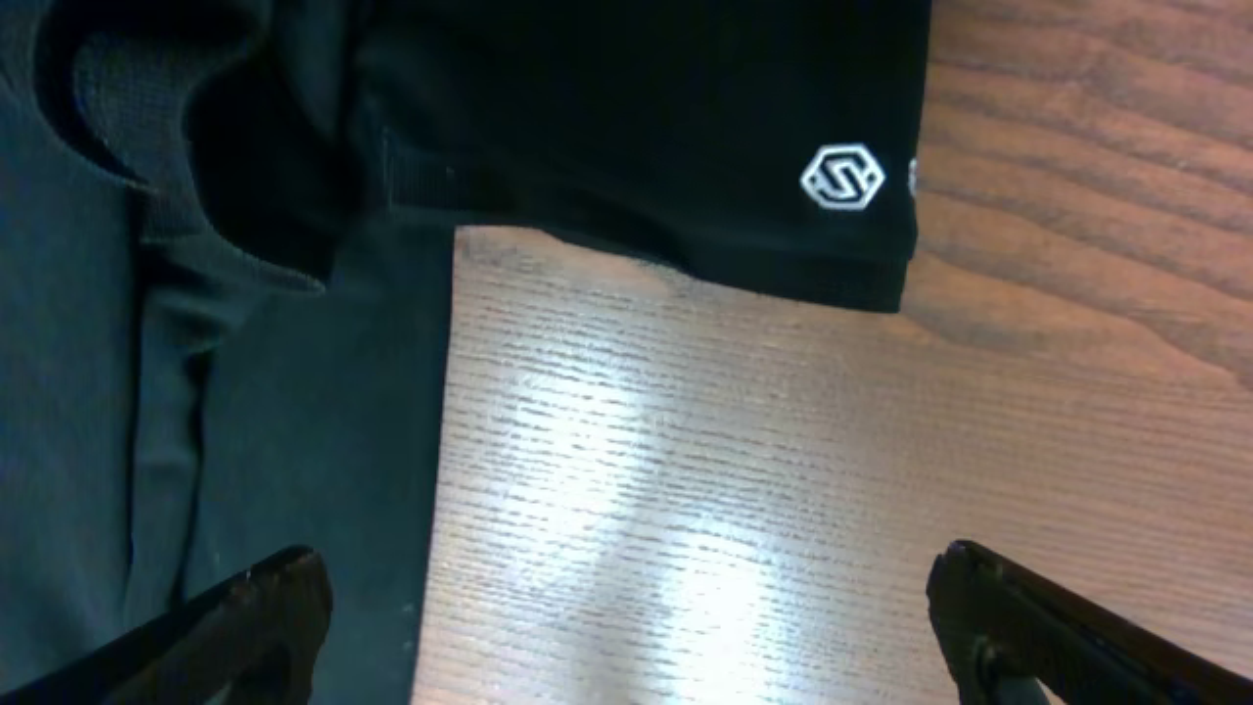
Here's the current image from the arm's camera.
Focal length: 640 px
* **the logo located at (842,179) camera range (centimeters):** 15.9
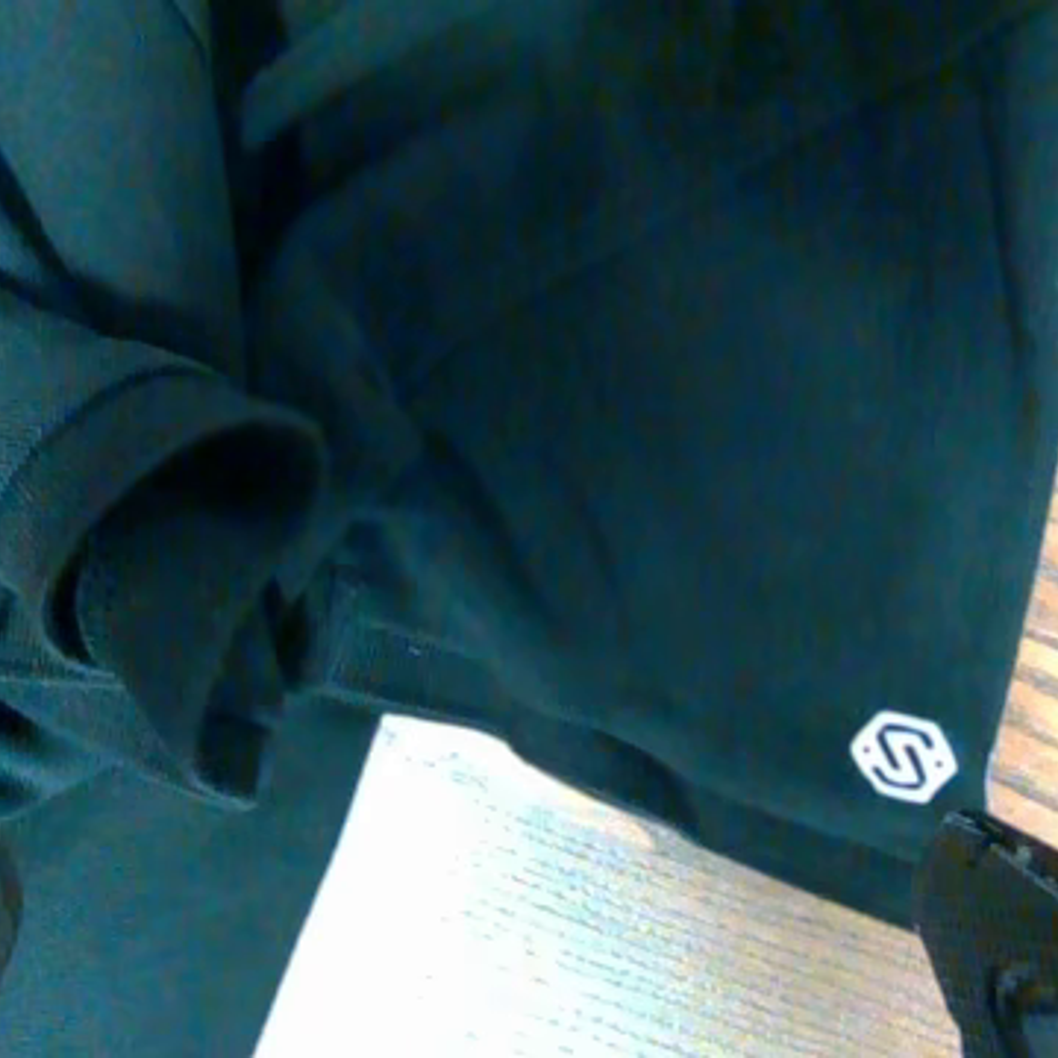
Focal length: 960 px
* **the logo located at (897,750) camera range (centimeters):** 18.9
